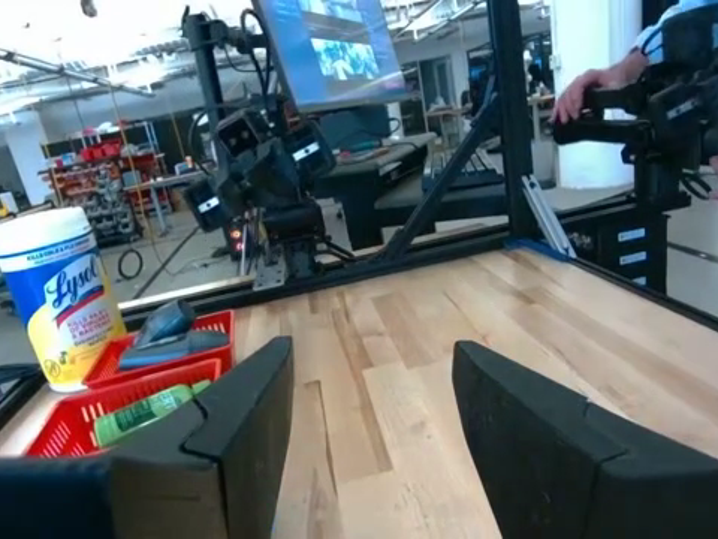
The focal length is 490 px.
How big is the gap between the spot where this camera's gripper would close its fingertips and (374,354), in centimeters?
40.9

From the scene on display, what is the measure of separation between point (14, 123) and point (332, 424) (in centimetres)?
500.6

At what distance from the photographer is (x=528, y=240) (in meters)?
0.808

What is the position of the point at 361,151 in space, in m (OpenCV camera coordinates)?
(0.003, -0.314, 1.302)

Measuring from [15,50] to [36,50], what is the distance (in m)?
0.168

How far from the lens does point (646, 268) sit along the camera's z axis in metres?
0.930

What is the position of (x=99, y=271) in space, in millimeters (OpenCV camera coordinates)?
(-327, 3, 587)

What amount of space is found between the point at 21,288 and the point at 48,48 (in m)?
4.607

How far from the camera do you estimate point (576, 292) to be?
592 millimetres

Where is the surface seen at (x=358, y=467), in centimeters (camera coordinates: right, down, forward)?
(-0.1, 14.9, 36.3)

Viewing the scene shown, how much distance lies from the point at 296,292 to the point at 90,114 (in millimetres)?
4430

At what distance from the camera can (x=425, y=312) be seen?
603 millimetres

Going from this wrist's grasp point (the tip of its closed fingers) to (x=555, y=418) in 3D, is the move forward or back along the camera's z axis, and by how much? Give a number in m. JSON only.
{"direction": "back", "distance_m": 0.039}

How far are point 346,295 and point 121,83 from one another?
175.57 inches

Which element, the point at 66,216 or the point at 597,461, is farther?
the point at 66,216

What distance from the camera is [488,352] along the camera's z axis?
98mm

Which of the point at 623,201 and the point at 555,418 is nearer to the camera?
the point at 555,418

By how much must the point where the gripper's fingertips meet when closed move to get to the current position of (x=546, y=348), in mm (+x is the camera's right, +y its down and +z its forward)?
(176, 56, 366)

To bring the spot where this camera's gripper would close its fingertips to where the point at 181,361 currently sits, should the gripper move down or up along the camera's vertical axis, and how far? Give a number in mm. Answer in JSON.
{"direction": "down", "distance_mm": 70}

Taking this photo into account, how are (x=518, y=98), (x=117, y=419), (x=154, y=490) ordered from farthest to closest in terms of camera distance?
1. (x=518, y=98)
2. (x=117, y=419)
3. (x=154, y=490)

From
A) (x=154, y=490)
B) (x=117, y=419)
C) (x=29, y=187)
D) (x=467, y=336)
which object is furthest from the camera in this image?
(x=29, y=187)

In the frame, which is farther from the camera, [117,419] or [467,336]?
[467,336]

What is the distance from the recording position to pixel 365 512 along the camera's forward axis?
32.5 cm

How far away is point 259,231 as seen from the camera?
0.766 m

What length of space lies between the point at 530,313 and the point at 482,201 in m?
0.471

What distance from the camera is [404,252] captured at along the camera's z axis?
2.627 feet

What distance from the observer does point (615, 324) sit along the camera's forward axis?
501mm
